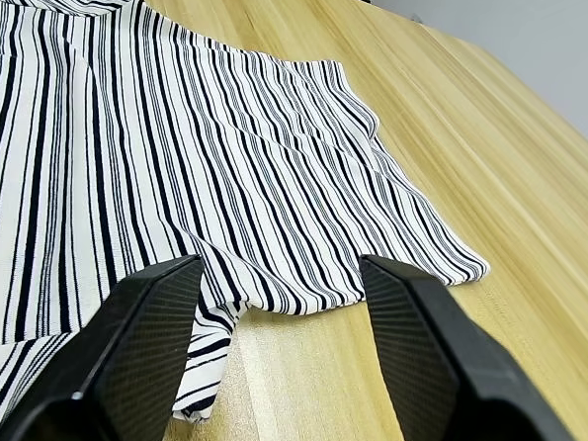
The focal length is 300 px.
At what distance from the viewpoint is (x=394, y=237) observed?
244mm

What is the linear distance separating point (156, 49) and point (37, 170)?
0.598ft

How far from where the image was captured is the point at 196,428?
0.385 ft

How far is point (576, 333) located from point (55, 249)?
14.98 inches

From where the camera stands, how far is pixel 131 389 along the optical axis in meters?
0.057

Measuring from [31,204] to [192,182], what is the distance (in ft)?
0.280

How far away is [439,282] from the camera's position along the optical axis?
7.0 cm

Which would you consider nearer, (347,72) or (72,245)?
(72,245)

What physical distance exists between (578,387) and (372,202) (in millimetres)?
204

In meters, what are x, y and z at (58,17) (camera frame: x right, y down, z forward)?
(-0.201, -0.173, 0.262)

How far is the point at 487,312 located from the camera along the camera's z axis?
228 millimetres

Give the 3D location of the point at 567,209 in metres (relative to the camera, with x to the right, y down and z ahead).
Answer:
(0.378, -0.015, 0.423)

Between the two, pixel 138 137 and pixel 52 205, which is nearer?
pixel 52 205

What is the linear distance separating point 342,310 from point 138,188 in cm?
14.6

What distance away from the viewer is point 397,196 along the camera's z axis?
27.4 centimetres

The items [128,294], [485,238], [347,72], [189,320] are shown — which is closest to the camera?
[128,294]

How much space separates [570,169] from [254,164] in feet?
1.958

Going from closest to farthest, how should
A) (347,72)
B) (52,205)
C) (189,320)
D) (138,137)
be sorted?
(189,320) → (52,205) → (138,137) → (347,72)

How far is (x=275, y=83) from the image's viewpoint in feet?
1.122

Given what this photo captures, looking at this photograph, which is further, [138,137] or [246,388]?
[138,137]

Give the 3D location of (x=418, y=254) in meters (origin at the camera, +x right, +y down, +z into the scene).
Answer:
(0.100, 0.028, 0.242)

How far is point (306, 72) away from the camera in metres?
0.379

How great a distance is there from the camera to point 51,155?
0.579ft
